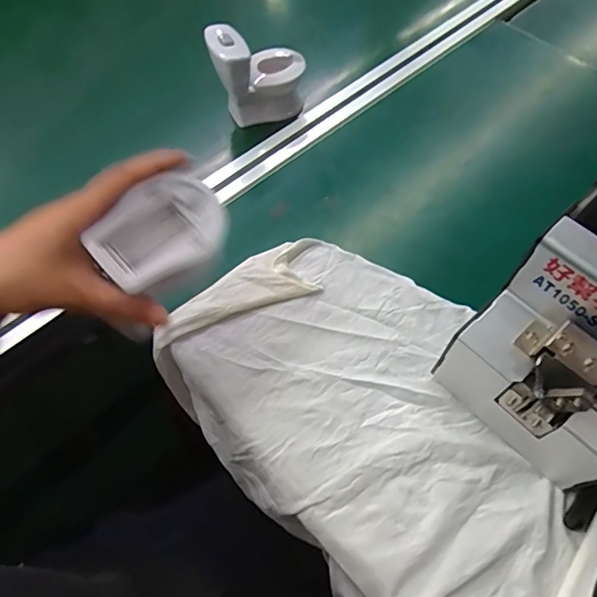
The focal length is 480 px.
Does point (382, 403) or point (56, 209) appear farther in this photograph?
point (382, 403)

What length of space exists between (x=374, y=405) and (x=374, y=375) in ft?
0.083

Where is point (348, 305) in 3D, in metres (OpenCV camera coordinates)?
(0.045, 0.006, 0.434)

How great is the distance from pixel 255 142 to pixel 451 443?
371 mm

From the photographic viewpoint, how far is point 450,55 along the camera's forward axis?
1.942 ft

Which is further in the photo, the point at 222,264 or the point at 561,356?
the point at 222,264

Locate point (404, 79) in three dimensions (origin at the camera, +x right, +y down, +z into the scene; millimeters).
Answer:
(130, -267, 580)

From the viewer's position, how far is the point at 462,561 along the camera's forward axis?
32.8cm

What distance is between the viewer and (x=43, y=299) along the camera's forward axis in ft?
0.994

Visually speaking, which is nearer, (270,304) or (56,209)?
(56,209)

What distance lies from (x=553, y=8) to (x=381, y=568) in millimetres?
1995

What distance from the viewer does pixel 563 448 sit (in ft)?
1.164

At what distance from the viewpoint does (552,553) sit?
0.329 meters

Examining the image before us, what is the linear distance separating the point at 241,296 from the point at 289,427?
125 millimetres

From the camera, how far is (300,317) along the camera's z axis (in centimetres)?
42.7

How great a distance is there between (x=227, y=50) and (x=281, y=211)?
176 mm

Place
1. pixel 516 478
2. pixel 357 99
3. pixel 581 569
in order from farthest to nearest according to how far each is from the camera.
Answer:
1. pixel 357 99
2. pixel 516 478
3. pixel 581 569

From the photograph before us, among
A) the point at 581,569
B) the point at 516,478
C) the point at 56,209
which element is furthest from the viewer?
the point at 516,478

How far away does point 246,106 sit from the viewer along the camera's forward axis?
0.531 meters

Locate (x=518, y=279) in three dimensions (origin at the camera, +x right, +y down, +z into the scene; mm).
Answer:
(152, -13, 328)

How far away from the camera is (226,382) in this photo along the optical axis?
399mm

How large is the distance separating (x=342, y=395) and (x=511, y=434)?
0.437 feet

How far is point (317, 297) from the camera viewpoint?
0.436 metres
